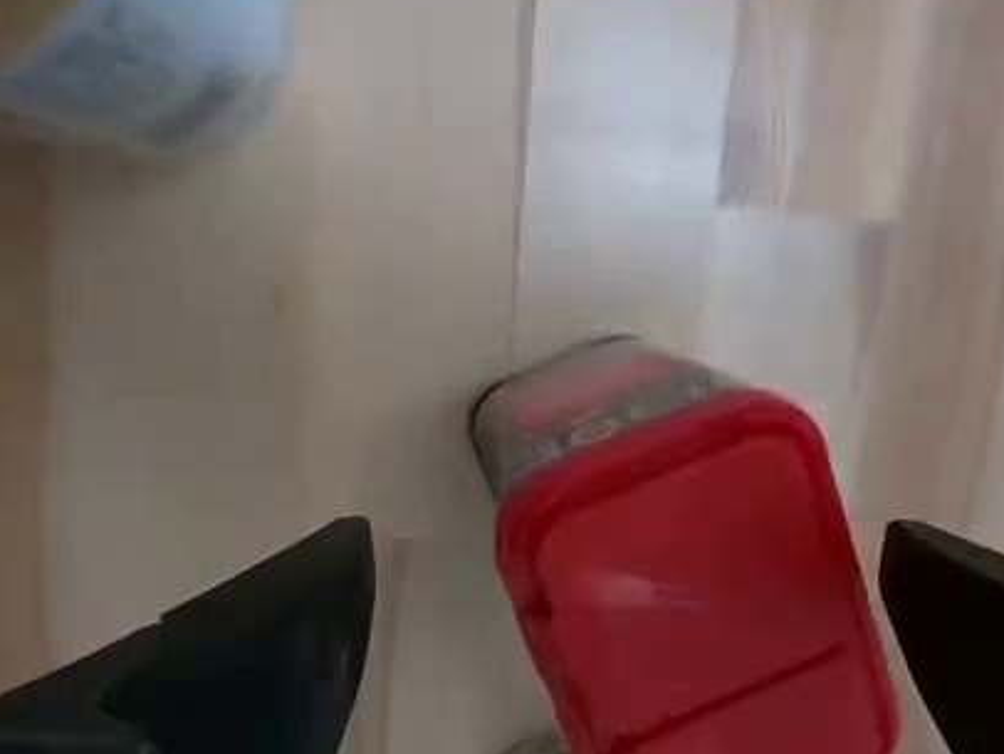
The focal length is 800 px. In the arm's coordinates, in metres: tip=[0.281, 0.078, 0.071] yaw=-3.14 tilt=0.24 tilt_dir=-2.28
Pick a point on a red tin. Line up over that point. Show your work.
Red tin: at (688, 611)
Where the gripper would land: (641, 553)
Gap right in the image ≈ 0.007 m
Gap up in the image ≈ -0.008 m
Image right, in the arm's axes = (cos(yaw), sin(yaw)) = (cos(-3.14), sin(-3.14)) = (-1.000, -0.002)
Image up, in the arm's axes = (-sin(yaw), cos(yaw)) = (0.002, -1.000)
Move = gap right × image right + gap up × image up = 0.007 × (-1.000, -0.002) + (-0.008) × (0.002, -1.000) = (-0.007, 0.008) m
Goal = tip + move = (0.281, 0.078) + (-0.007, 0.008) = (0.274, 0.086) m
Length of the move = √((-0.007)² + 0.008²) = 0.011 m
Lined up before moving (within 0.02 m)? 0.011 < 0.02, so yes
